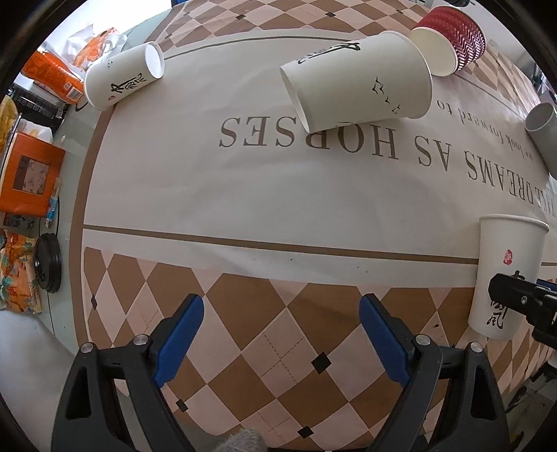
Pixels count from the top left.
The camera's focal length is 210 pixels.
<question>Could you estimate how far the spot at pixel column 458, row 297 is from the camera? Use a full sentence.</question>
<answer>Judging by eye, the spot at pixel column 458, row 297 is 0.127 m from the camera.</answer>
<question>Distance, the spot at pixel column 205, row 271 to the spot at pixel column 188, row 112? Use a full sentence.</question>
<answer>The real-world distance between the spot at pixel column 205, row 271 and the spot at pixel column 188, row 112 is approximately 0.147 m.</answer>
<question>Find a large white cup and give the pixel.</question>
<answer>column 358, row 83</answer>
